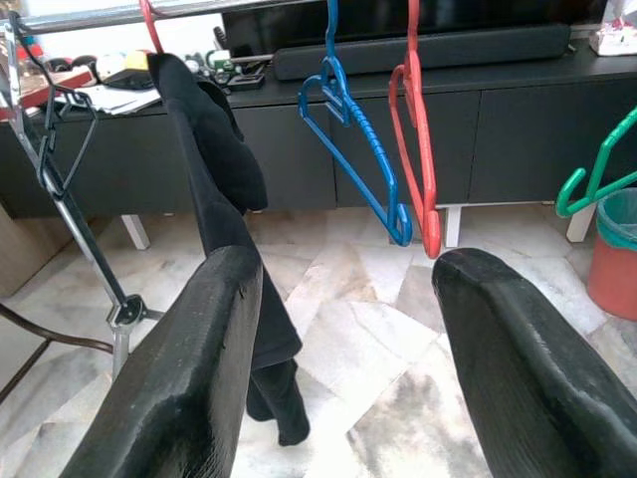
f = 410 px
what depth is the spot at pixel column 518, row 362 at
(Unit: m) Number only.
0.064
Estimate how far from the lens the spot at pixel column 585, row 312 is. (Unit: m) Number only.
1.060
Of the spot at pixel column 467, row 309 and the spot at pixel column 550, row 51, which lies nearer to the camera?
spot at pixel column 467, row 309
the depth at the spot at pixel column 346, row 347? (Unit: m) Number only.
1.049
How far would I have to move to get from the spot at pixel column 346, row 347 to the spot at pixel column 483, row 319 in a straight line? (Unit: m) Number only.
1.010
Camera-to-spot at pixel column 483, row 319 range? (Unit: m) Number only.
0.075
